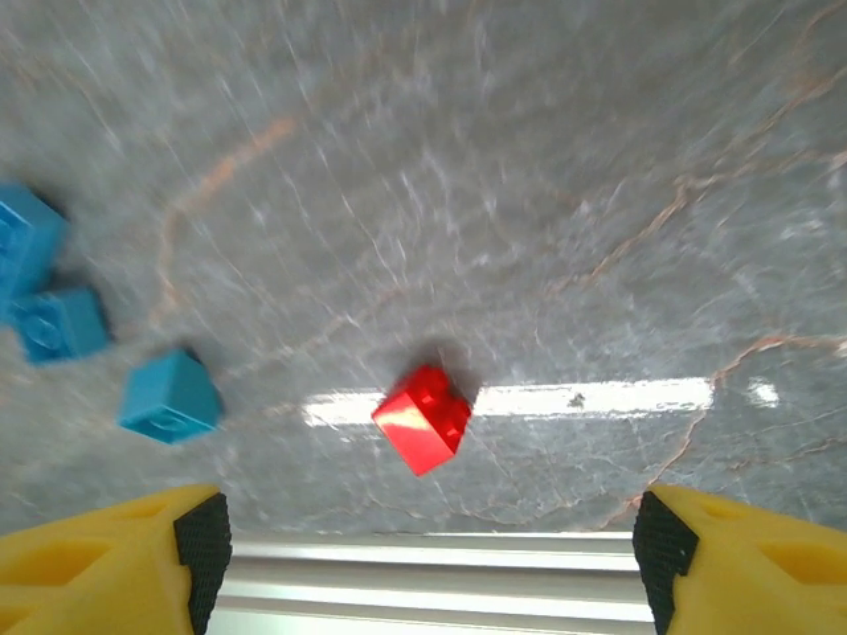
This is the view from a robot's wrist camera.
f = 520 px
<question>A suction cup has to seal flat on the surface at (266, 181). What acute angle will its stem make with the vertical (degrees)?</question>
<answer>0°</answer>
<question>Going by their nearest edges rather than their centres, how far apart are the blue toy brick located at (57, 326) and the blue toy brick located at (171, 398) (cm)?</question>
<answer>2.2 centimeters</answer>
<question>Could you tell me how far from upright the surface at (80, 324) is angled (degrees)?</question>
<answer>6°</answer>
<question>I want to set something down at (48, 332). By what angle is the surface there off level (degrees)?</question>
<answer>4°</answer>
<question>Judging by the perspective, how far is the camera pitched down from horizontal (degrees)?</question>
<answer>70°</answer>
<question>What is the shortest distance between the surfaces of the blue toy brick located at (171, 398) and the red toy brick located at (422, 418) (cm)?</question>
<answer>9.0 centimeters</answer>
